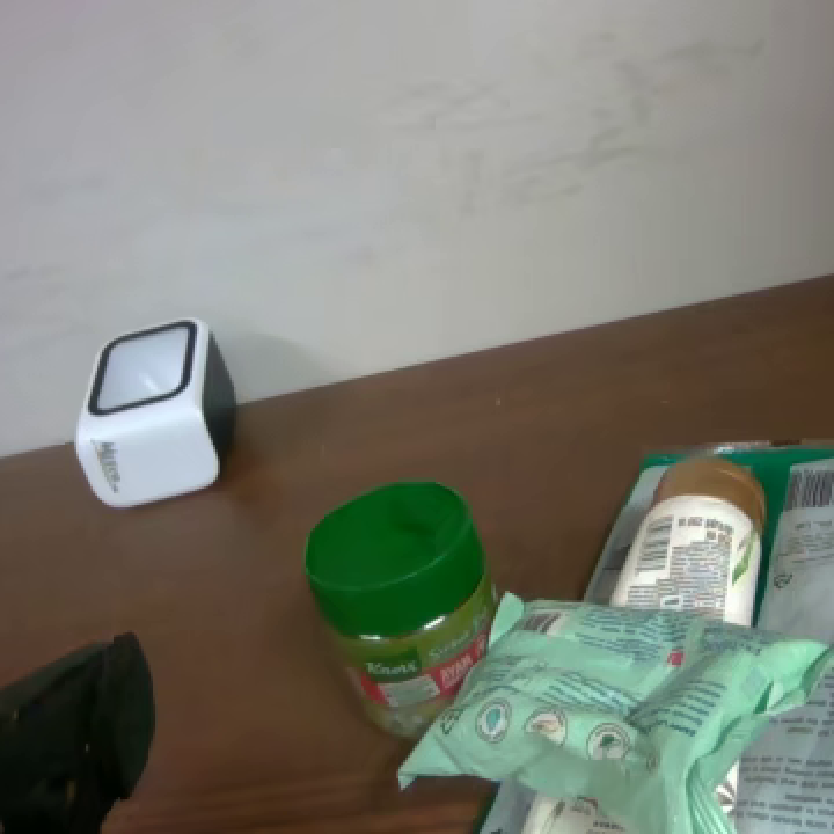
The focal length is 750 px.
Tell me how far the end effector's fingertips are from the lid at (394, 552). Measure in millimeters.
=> ~183 mm.
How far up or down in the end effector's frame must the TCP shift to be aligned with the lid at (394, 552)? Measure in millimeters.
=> Down: 88 mm.
